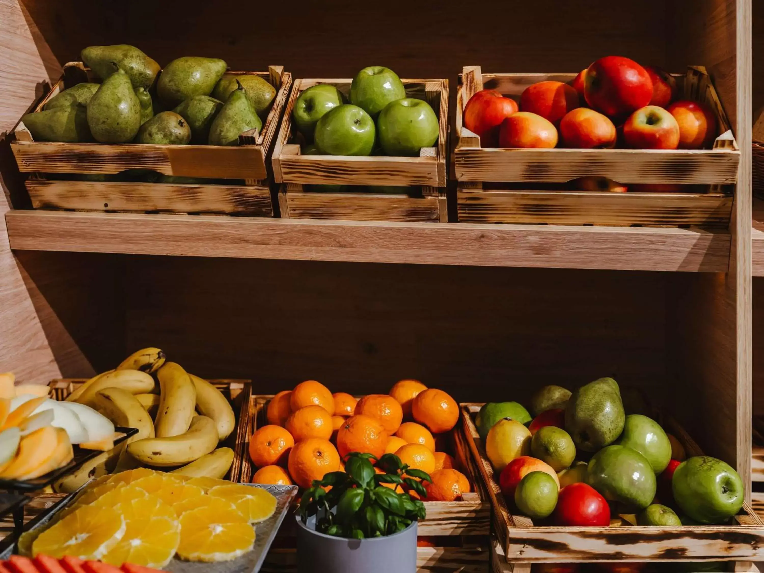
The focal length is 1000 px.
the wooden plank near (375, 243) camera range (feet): 4.1
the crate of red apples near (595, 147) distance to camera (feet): 4.1
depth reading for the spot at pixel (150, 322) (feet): 5.3
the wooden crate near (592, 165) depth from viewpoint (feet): 4.0
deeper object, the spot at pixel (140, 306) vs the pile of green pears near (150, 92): spot at pixel (140, 306)
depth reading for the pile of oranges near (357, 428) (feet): 4.2
